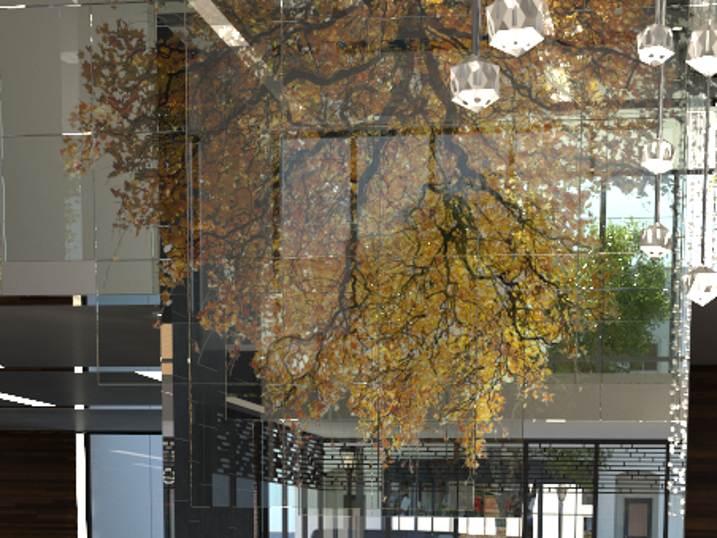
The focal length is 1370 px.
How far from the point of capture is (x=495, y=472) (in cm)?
717

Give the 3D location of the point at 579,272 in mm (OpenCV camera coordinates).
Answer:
(981, 4, 6335)

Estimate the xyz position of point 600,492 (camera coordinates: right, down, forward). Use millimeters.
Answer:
(1235, 1091, 7028)

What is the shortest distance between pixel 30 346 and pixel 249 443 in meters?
3.82

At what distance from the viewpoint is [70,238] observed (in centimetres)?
692

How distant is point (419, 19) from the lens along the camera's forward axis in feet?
22.0

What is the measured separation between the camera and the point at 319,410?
6498 mm

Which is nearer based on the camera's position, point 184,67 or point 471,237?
point 471,237

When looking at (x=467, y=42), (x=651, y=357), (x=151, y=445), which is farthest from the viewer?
(x=151, y=445)

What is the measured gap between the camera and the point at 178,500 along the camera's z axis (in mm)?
7542

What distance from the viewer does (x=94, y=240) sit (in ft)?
22.6

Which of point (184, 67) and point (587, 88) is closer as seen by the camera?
point (587, 88)

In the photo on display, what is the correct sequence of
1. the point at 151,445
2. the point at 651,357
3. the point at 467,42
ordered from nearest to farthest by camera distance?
the point at 651,357, the point at 467,42, the point at 151,445

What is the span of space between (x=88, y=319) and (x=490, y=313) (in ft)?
10.5

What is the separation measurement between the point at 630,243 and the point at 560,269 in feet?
1.06

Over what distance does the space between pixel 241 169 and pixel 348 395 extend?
1129 millimetres

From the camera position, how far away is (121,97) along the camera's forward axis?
698cm

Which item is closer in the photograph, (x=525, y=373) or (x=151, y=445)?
(x=525, y=373)

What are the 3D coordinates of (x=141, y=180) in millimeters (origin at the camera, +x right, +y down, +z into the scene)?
(-989, -370, 6889)

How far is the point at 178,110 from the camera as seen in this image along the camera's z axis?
22.6 feet

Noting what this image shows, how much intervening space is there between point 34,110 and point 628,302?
2913 millimetres

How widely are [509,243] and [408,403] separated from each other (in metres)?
0.84

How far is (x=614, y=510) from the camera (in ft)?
22.9
